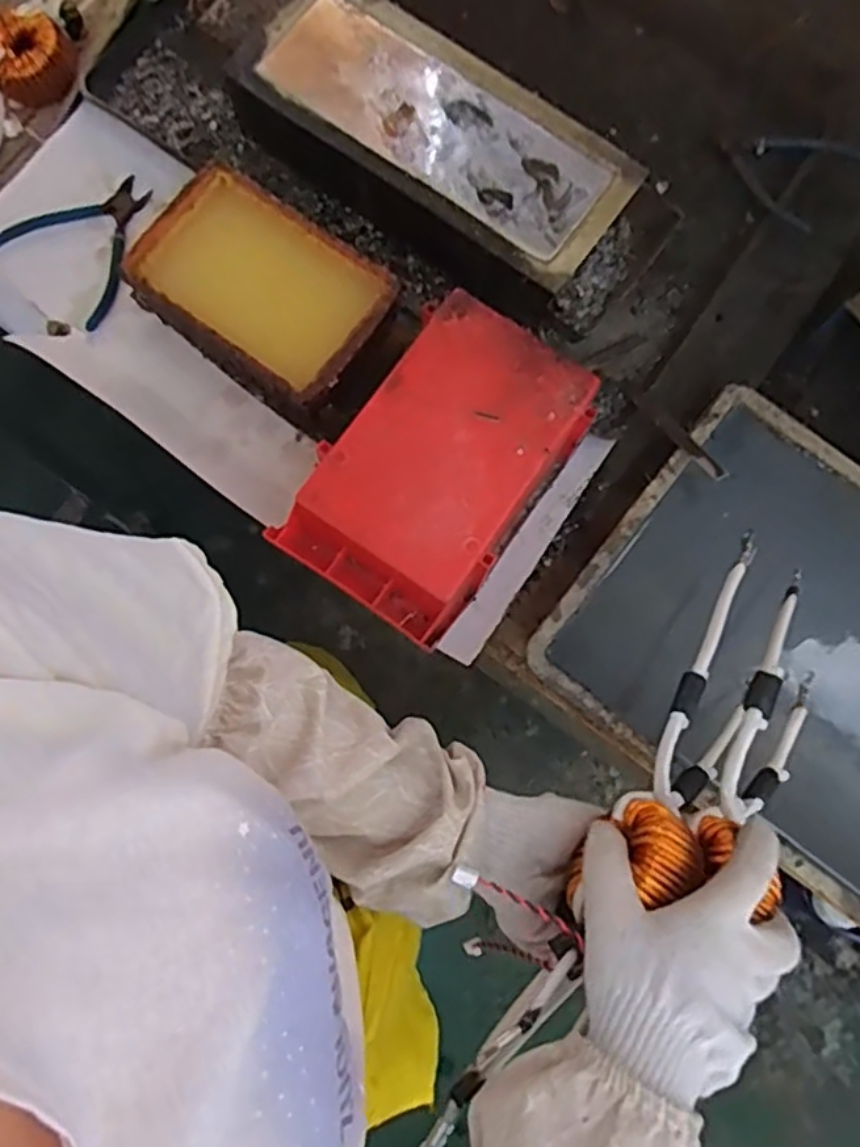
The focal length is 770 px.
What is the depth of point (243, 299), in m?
0.635
